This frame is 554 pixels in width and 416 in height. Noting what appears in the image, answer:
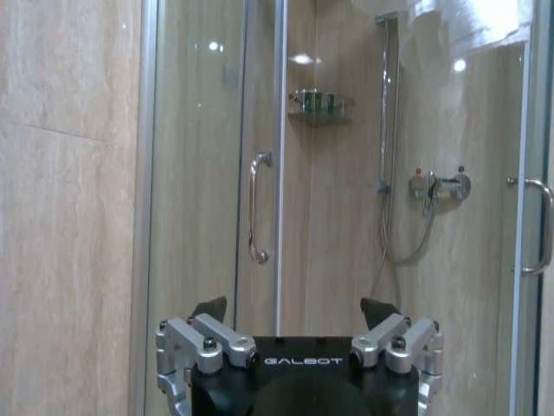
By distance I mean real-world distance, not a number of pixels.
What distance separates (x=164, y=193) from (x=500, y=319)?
1058 mm

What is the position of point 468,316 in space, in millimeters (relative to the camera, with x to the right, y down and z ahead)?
(648, 264, 951)

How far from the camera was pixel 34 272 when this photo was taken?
0.593 metres

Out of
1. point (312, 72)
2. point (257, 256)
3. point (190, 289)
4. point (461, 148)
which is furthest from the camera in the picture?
point (312, 72)

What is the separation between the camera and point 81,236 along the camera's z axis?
2.153 ft

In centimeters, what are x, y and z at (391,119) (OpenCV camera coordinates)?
(45.6, -28.9, 113.4)

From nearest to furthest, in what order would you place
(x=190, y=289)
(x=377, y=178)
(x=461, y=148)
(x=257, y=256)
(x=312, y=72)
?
(x=257, y=256), (x=190, y=289), (x=461, y=148), (x=377, y=178), (x=312, y=72)

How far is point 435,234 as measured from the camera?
40.35 inches

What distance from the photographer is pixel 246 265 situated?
1.696ft

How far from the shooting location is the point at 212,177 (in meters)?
0.582

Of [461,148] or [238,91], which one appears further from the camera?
[461,148]

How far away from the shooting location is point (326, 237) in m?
1.317

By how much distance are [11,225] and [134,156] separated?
0.272 metres

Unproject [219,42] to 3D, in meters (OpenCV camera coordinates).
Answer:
(-0.127, -0.270, 0.584)

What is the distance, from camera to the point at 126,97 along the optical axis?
724 mm

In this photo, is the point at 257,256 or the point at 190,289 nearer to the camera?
the point at 257,256

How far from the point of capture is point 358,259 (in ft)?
3.973

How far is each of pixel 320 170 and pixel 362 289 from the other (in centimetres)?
45.7

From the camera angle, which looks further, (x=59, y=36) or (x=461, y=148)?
(x=461, y=148)

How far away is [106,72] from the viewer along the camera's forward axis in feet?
2.247

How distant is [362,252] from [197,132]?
0.835 metres

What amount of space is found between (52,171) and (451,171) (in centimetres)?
118.8

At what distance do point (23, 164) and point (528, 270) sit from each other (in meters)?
1.041
